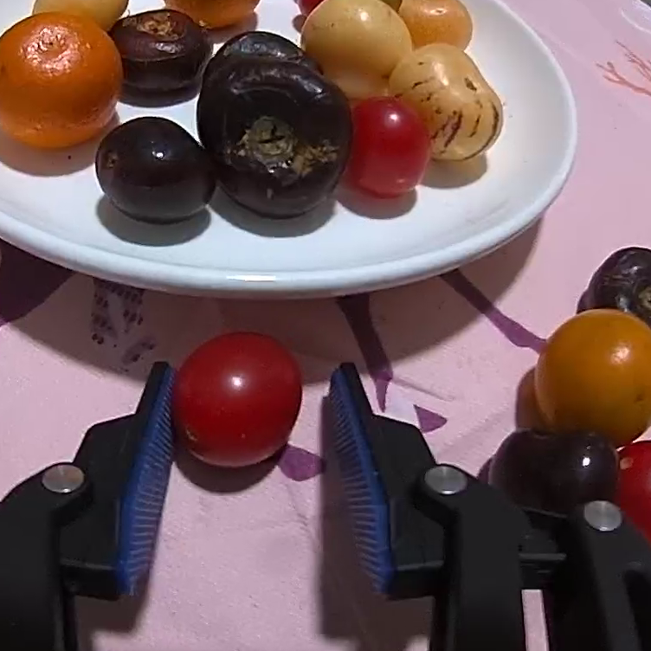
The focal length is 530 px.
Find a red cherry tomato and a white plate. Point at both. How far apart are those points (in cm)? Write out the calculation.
Red cherry tomato: pixel (239, 388), depth ≈ 10.3 cm
White plate: pixel (41, 200), depth ≈ 15.0 cm
Gap in the image plane ≈ 7.3 cm
Depth gap = 15.0 − 10.3 = 4.7 cm
Straight-line distance = √(gap in the image plane² + depth gap²) = √(7.3² + 4.7²) = 8.7 cm
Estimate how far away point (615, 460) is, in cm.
9.2
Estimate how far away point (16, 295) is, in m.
0.141
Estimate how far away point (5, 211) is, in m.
0.121
